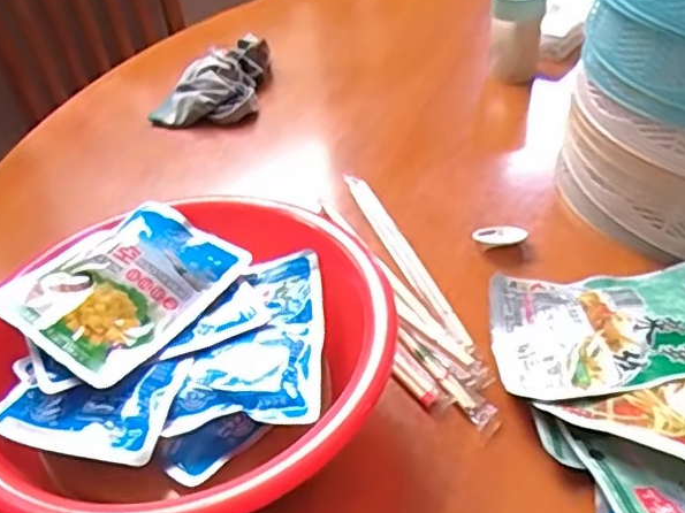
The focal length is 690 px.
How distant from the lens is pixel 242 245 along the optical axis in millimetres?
425

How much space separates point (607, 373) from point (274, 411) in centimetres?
17.9

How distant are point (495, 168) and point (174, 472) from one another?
384 mm

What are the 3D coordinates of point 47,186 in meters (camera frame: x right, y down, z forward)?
(-0.280, -0.067, 0.641)

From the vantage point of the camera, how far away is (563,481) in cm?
34.9

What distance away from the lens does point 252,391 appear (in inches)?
13.61

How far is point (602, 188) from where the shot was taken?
49.1 cm

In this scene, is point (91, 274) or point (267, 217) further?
point (267, 217)

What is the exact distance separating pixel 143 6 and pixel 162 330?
1.215m

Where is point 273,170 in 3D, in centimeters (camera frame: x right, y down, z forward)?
(-6.0, -7.4, 59.9)

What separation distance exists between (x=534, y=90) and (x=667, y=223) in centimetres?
28.7

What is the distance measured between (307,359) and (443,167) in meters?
0.287

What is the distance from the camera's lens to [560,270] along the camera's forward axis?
1.597 ft

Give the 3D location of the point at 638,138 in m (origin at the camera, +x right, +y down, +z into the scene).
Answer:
(0.184, -0.073, 0.454)

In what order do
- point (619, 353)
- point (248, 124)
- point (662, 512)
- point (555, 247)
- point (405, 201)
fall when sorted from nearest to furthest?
point (662, 512) < point (619, 353) < point (555, 247) < point (405, 201) < point (248, 124)

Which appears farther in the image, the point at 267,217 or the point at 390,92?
the point at 390,92

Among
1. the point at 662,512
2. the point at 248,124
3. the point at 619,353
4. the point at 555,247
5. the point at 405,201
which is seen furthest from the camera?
the point at 248,124

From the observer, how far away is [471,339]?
42.4cm

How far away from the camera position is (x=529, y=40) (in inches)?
26.83

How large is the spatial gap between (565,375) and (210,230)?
0.224 metres

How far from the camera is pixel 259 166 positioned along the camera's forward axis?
606 millimetres

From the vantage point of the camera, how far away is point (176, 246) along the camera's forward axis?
41.3 centimetres

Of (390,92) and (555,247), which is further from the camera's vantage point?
(390,92)
